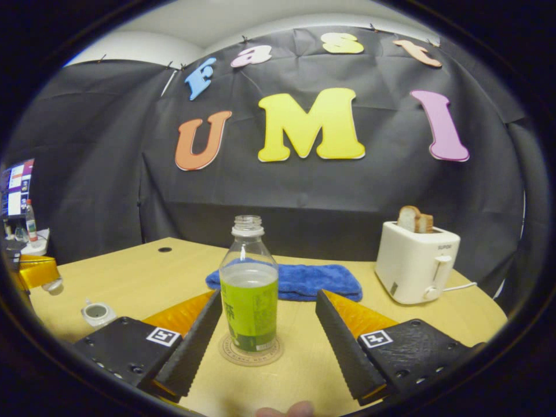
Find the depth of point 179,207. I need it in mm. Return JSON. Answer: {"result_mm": 799}
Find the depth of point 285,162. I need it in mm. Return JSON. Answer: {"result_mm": 607}
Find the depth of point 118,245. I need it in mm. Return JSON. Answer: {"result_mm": 816}
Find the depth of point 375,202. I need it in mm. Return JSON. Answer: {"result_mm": 497}
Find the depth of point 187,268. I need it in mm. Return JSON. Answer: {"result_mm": 485}
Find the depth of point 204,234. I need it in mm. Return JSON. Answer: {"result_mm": 752}
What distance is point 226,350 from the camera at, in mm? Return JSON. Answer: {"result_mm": 178}
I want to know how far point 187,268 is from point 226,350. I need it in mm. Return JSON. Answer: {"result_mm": 366}
